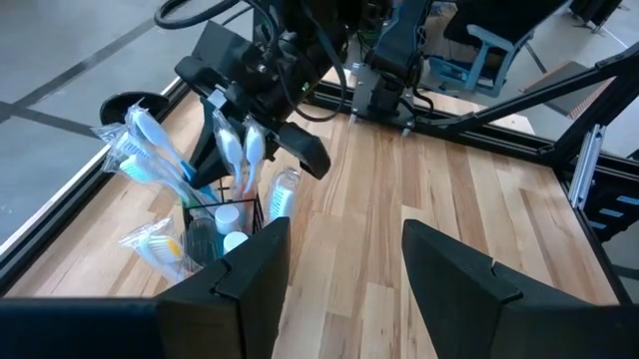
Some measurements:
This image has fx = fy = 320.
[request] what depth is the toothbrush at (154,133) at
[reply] 263 millimeters
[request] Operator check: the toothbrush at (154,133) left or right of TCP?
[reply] left
